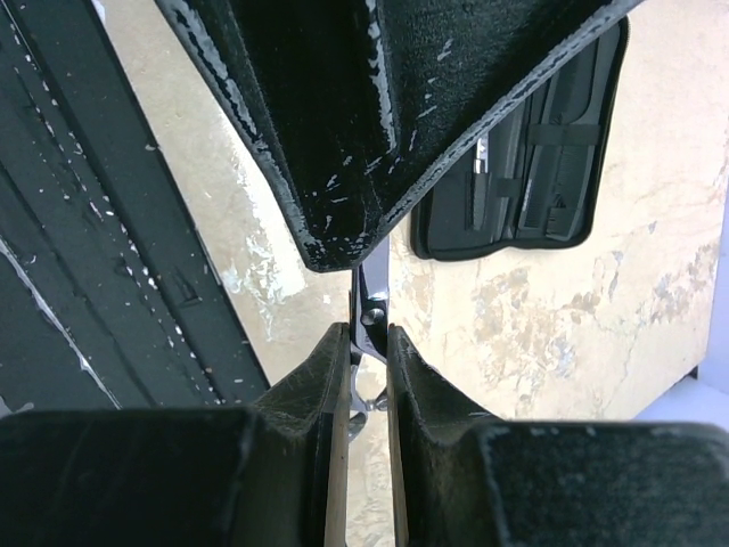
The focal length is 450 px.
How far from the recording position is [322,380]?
0.10 m

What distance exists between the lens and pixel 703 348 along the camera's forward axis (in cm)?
78.6

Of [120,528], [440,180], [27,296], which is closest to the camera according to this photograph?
[120,528]

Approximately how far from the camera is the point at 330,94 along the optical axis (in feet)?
0.22

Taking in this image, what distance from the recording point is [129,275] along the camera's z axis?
0.974 ft

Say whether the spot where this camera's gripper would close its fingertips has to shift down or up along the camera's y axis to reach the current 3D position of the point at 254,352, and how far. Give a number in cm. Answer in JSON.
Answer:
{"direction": "down", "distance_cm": 4.1}

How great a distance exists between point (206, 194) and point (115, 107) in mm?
73

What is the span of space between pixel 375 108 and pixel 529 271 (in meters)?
0.46

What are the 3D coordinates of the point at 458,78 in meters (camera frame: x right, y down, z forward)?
(0.013, -0.030, 0.066)

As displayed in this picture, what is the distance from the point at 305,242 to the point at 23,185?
0.814 feet

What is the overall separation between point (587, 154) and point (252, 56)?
44.8cm

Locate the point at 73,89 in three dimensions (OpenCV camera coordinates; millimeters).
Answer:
(-172, -110, 254)

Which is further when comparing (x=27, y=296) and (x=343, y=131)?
(x=27, y=296)

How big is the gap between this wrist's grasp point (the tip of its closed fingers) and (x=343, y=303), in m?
0.24

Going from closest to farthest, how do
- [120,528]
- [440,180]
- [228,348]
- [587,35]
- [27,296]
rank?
[120,528], [587,35], [27,296], [228,348], [440,180]

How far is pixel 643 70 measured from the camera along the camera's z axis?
0.48 metres

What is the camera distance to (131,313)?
0.30 metres

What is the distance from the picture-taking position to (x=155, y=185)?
29.1 cm

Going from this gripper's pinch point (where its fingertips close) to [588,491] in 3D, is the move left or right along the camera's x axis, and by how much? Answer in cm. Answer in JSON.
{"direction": "right", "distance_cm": 1.6}

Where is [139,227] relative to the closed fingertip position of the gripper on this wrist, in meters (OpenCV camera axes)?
(-0.153, -0.053, 0.144)

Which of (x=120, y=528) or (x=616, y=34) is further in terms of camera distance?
(x=616, y=34)

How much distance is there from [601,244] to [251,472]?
1.922 ft

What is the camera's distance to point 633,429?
0.03m

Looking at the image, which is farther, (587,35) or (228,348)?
(228,348)

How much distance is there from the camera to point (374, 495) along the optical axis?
486 mm

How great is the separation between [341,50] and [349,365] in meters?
0.08

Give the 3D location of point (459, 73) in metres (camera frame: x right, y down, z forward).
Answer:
(0.013, -0.030, 0.066)
